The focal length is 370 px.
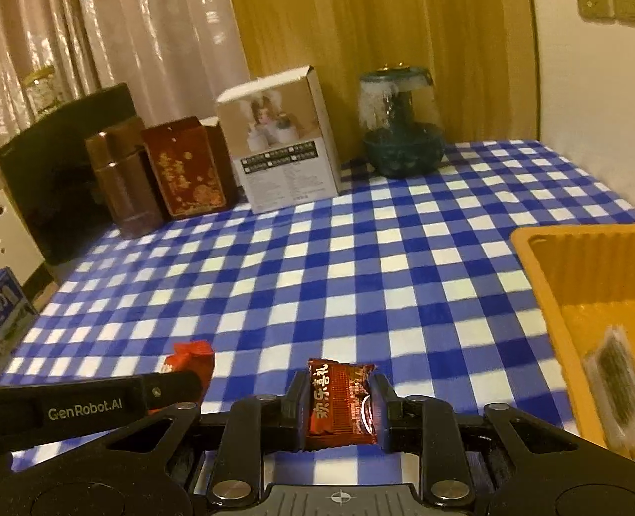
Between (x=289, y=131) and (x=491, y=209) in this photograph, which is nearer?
(x=491, y=209)

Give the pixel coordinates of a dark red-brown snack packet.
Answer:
(341, 404)

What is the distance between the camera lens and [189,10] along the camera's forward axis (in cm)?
116.6

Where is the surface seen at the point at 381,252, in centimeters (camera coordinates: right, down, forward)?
(6.8, -0.6, 39.4)

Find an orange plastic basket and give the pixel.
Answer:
[555, 291]

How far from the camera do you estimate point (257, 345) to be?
0.317 m

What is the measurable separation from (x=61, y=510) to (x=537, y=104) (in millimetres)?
764

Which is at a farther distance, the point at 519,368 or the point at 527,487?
the point at 519,368

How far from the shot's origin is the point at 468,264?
34.4cm

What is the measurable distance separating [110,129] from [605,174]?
0.766 m

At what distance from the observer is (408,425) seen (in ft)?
0.285

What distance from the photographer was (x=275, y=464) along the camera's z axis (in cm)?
21.5

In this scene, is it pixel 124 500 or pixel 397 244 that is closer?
pixel 124 500

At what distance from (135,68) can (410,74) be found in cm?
134.0

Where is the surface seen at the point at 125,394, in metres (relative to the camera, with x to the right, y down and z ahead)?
(-0.072, 0.048, 0.118)

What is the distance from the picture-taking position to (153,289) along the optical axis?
1.441ft

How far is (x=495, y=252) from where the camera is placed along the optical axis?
13.76 inches

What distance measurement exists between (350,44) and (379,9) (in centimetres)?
8.0

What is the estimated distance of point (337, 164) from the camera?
575 mm
